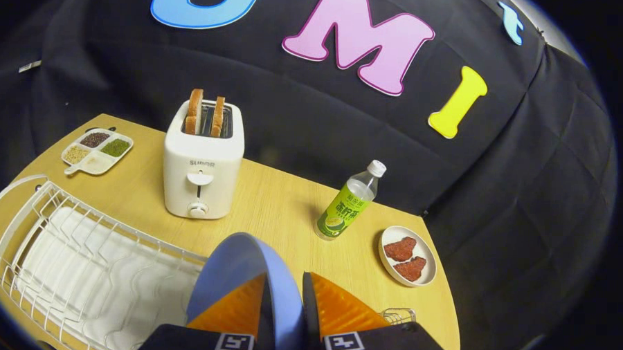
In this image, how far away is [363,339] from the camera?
0.06m

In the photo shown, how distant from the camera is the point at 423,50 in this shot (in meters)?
0.49

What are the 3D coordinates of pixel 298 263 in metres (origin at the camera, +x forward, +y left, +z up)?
(0.396, 0.022, -0.190)

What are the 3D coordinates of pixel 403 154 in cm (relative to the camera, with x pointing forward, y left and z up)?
(71.7, -31.2, 8.1)

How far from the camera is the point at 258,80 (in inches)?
19.80

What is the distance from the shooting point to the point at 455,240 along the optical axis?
0.82 m

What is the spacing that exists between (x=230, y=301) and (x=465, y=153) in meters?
0.96

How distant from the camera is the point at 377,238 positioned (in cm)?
54.8

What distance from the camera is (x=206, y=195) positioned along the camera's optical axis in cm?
33.4

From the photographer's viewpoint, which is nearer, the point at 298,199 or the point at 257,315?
the point at 257,315

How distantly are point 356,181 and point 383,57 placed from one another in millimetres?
397

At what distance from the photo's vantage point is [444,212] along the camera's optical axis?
35.83 inches

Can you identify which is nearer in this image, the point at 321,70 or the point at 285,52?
the point at 285,52

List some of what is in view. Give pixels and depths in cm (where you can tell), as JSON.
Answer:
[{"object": "counter", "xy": [272, 209], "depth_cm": 48.5}, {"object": "dish rack", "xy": [50, 258]}, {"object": "toaster", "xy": [202, 164], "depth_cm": 29.4}, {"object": "bottle", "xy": [348, 203], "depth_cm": 41.2}]

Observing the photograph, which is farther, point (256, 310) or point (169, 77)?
point (169, 77)

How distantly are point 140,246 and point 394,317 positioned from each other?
1.629 ft

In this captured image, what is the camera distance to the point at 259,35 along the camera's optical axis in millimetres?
426

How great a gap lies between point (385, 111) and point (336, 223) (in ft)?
1.29
